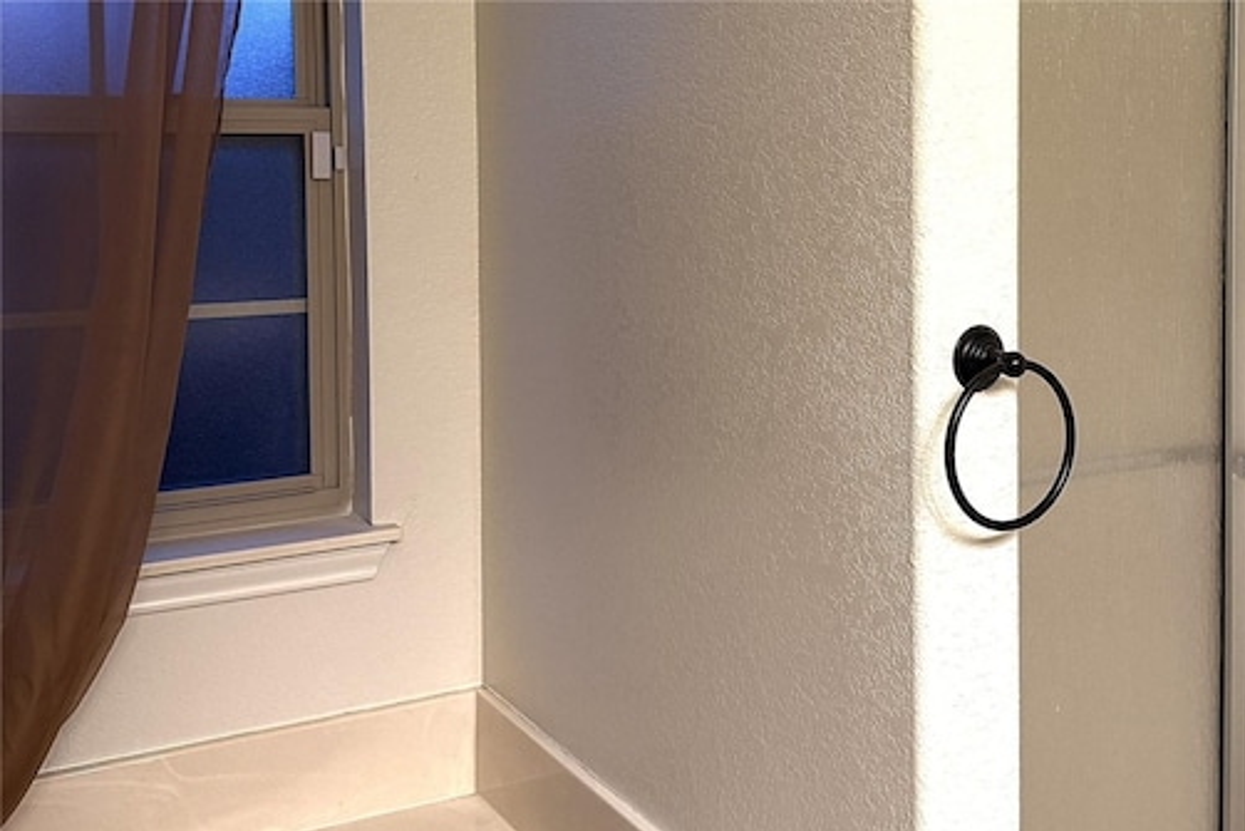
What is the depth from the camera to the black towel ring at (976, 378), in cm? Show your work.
Edge pixels: (995, 329), (976, 526)
Physical size across the line of sight ≈ 15.8 cm
Apparent size = √((995 − 976)² + (526 − 329)²) = 198 px
Focal length ≈ 1830 px
Distance from the camera = focal length × physical size / apparent size = 1830 × 15.8 / 198 = 146.0 cm
